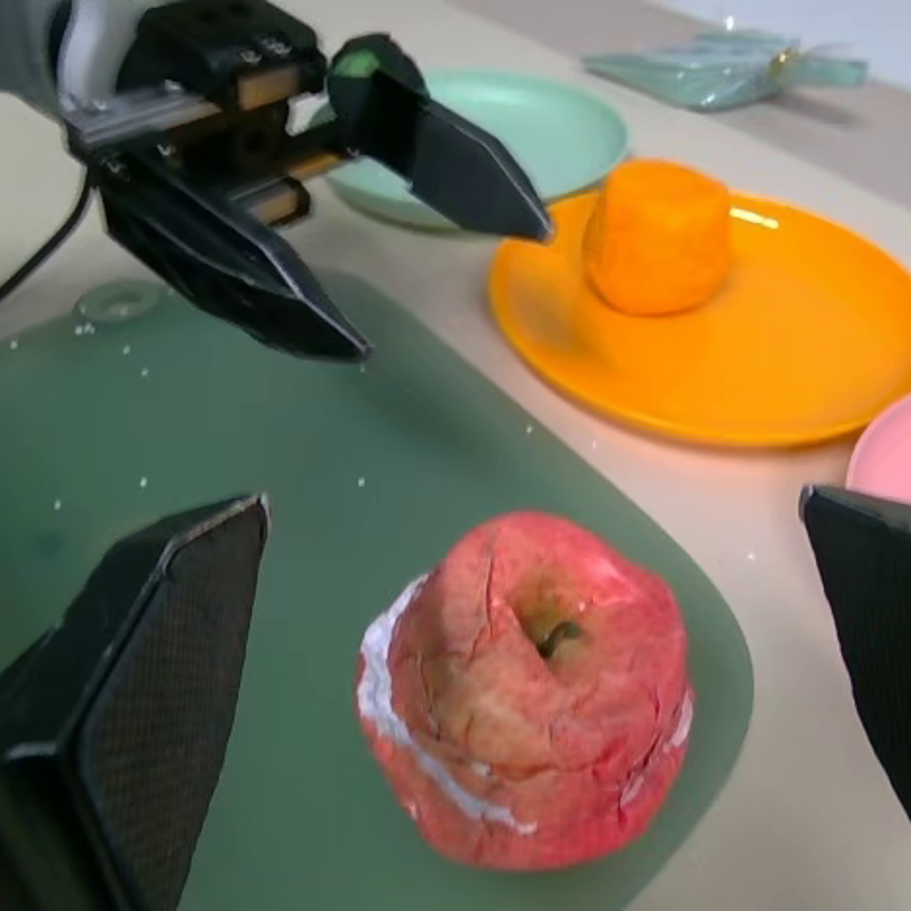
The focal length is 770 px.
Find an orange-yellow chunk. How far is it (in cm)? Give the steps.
Location: (659, 233)
Edges: (657, 159), (657, 314)
Span in pixels = 314 - 159 = 155 px
Actual span ≈ 7.3 cm
Depth = focal length × actual span / span in pixels = 770 × 7.3 / 155 = 36.3 cm
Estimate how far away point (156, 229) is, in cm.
17.3
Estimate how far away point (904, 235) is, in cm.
42.7
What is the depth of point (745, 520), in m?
0.273
